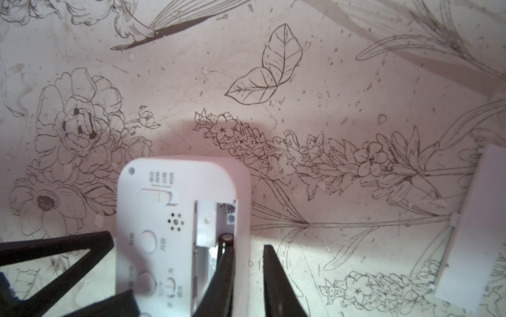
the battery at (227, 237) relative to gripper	1.3 centimetres left, 0.5 centimetres up, 0.7 centimetres forward
